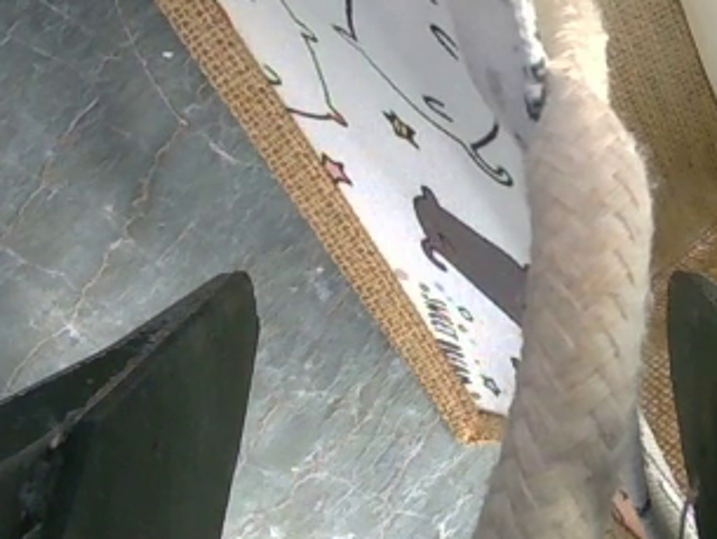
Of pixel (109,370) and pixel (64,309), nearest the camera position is pixel (109,370).
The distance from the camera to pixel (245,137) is 23.1cm.
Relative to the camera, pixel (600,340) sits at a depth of 8.7cm.
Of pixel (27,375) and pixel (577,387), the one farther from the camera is pixel (27,375).
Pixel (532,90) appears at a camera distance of 8.7cm.
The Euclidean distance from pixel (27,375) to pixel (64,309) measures 1.8cm.
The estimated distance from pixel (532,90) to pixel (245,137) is 15.1cm.
